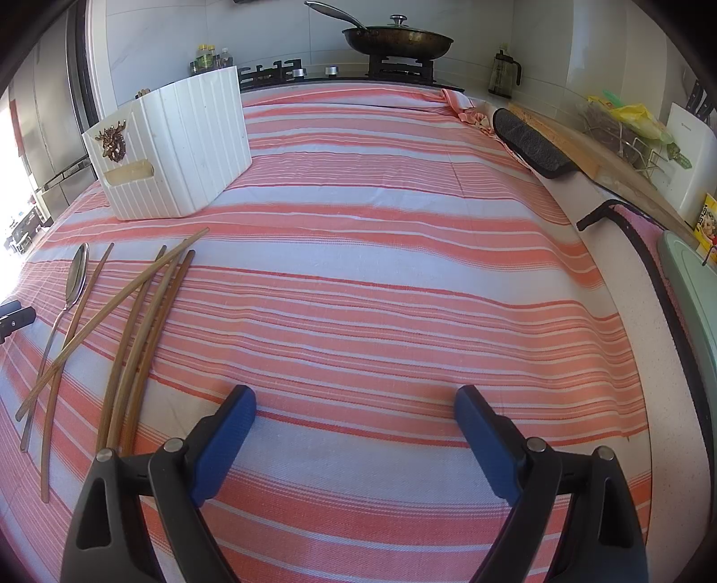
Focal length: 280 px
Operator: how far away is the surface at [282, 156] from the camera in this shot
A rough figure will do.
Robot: about 27 centimeters
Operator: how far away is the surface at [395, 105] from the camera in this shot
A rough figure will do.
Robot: about 43 centimeters
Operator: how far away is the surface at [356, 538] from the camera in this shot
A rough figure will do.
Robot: about 8 centimeters
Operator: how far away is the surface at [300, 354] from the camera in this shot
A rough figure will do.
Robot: about 13 centimeters
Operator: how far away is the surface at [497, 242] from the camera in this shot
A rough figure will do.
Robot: about 17 centimeters
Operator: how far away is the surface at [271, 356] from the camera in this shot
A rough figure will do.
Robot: about 13 centimeters
